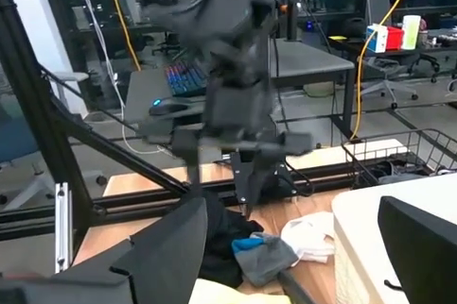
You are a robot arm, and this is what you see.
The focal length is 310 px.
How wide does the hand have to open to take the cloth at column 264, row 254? 7.6 cm
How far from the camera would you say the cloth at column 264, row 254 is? 47.7 cm
